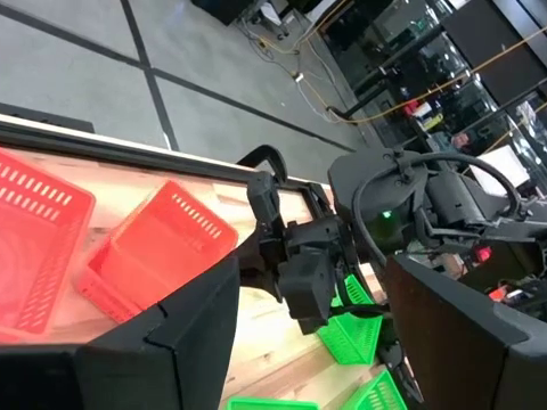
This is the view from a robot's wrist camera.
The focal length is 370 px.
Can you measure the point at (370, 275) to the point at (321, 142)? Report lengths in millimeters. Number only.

2935

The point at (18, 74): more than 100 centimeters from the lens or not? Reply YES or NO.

YES

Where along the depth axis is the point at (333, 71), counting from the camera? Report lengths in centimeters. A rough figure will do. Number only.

500

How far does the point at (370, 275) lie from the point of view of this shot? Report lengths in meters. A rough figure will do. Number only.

0.95

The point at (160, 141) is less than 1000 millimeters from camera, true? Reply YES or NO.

NO

